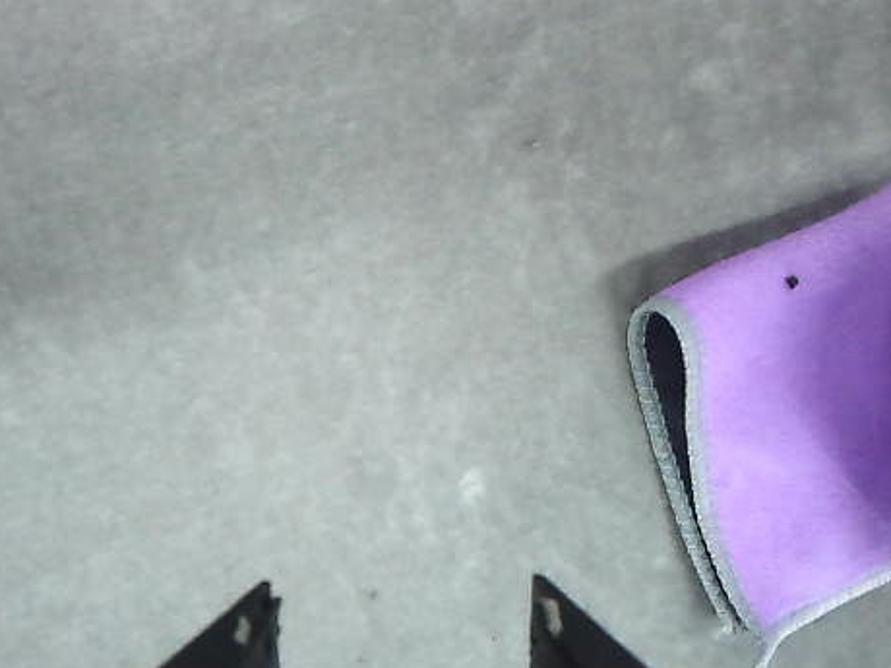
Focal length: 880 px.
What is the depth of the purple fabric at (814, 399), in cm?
28.6
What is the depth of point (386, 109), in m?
0.252
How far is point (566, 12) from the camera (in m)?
0.263
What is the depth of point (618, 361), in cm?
27.6
